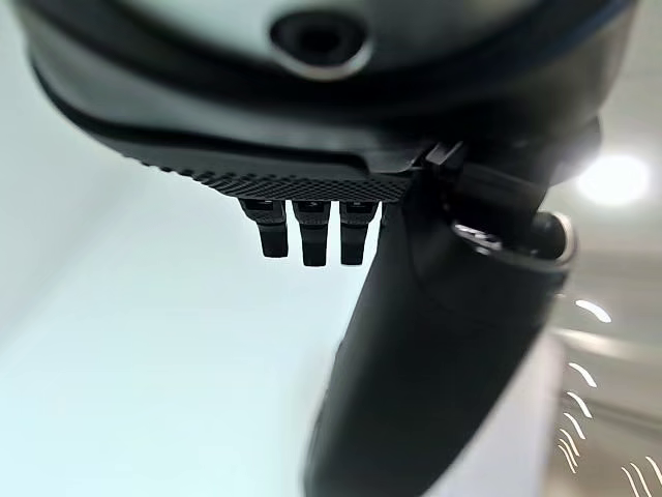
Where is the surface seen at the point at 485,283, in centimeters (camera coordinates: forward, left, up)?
(6.4, -2.8, -0.5)

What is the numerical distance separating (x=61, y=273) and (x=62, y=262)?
0.108 ft

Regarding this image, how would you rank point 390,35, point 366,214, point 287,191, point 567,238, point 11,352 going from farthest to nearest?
point 11,352 → point 366,214 → point 287,191 → point 567,238 → point 390,35

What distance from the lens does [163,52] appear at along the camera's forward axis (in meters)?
0.04

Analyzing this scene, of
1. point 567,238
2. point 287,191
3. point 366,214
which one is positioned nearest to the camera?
point 567,238

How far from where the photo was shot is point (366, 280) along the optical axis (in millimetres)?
81

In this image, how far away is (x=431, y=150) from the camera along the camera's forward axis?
0.06m

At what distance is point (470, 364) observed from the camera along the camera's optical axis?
7.2 cm

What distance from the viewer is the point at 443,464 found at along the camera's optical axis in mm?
87

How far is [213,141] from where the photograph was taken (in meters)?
0.06

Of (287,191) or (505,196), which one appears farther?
(287,191)

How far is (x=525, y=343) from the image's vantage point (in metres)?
0.07

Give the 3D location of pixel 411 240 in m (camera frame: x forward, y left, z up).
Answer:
(0.067, -0.014, 0.004)

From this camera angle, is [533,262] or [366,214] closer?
[533,262]

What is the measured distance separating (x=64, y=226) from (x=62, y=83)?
1088mm

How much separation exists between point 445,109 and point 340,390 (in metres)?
0.07

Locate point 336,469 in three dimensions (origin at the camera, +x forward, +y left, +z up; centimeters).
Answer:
(9.1, 0.3, -6.0)

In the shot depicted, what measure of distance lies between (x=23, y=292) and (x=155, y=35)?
1119mm

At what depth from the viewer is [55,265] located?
86.2cm

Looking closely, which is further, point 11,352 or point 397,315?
point 11,352

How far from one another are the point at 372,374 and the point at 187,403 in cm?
52.1

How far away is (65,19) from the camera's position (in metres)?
0.04

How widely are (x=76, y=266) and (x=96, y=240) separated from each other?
0.09 meters
